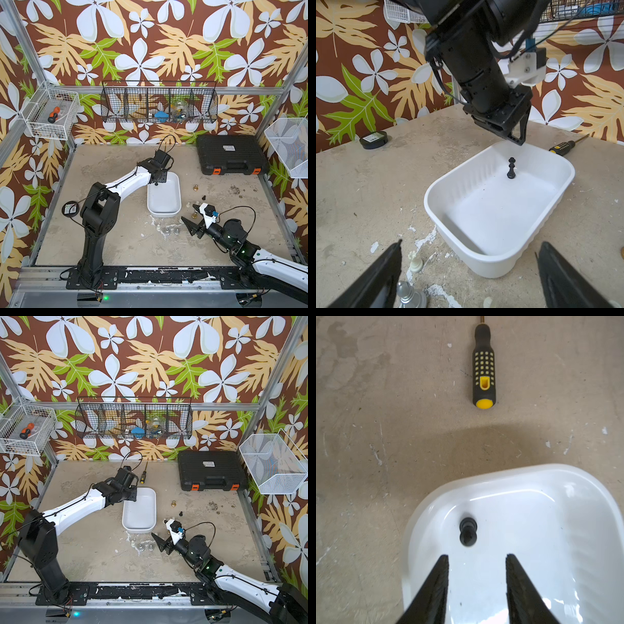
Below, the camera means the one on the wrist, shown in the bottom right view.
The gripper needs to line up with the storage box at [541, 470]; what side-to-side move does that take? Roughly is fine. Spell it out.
Right by five centimetres.
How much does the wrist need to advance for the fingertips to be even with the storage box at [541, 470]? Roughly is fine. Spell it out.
Five centimetres.
